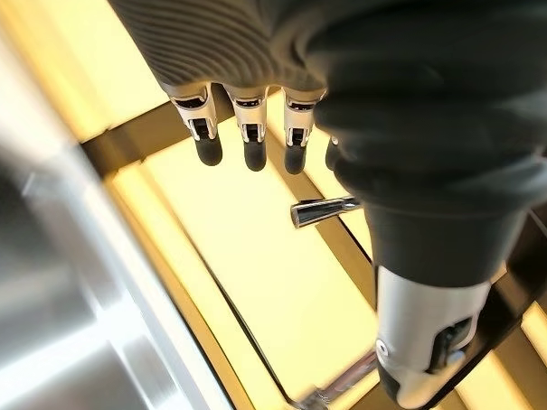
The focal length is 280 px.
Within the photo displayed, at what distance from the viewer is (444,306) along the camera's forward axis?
7.3 cm

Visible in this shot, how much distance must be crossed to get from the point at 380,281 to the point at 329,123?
0.05 m

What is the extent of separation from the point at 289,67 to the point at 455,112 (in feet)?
0.13

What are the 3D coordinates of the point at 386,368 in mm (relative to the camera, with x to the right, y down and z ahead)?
(39, 56, 93)

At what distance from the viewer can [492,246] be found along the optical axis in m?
0.06

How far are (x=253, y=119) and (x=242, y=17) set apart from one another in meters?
0.10

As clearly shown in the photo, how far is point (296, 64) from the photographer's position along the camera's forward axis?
0.07 m

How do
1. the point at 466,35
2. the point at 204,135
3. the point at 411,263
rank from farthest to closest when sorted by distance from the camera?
the point at 204,135 → the point at 411,263 → the point at 466,35

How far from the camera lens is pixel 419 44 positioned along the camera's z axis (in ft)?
0.16

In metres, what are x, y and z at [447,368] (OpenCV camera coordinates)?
(0.054, 0.051, 0.084)

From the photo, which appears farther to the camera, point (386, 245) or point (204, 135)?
point (204, 135)

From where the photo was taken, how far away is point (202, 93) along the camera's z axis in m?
0.12

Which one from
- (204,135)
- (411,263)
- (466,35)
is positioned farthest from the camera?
(204,135)

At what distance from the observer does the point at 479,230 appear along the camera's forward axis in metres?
0.06

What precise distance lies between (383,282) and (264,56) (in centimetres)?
7.0

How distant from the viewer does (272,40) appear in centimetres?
6.6

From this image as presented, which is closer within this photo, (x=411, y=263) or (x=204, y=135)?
(x=411, y=263)

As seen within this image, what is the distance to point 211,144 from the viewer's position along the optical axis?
171mm

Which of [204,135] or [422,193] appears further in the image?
[204,135]

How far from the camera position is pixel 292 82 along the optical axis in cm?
8.7

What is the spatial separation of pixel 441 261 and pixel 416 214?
0.56 inches

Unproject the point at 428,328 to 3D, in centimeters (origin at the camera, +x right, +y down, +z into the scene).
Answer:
(4.4, 3.5, 7.8)
